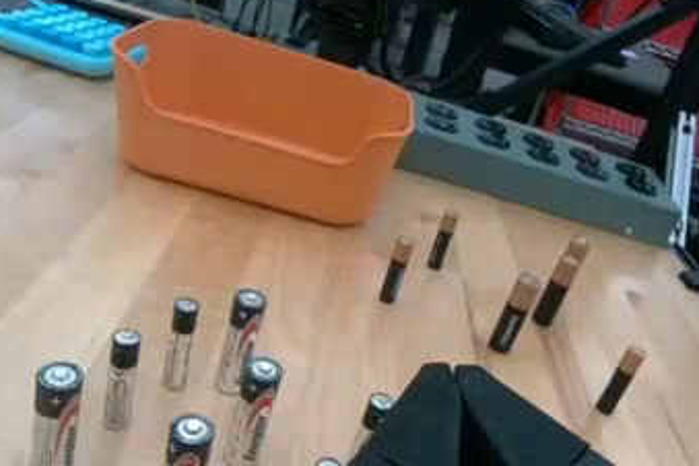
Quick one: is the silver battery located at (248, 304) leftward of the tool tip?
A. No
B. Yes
B
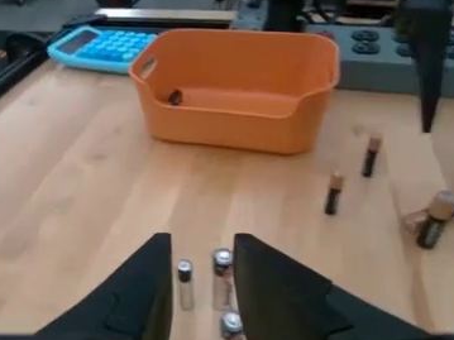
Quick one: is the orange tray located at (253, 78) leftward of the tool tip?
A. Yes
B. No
B
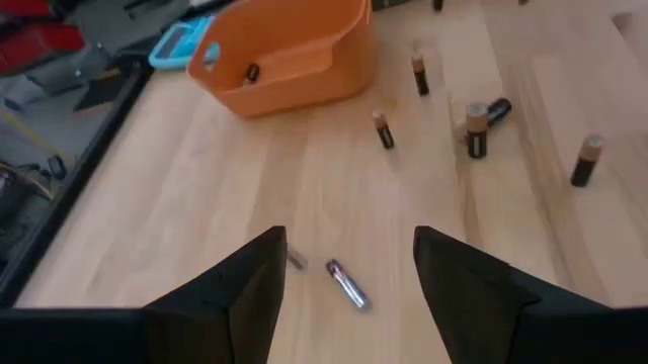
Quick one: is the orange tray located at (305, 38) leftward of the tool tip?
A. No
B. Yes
B
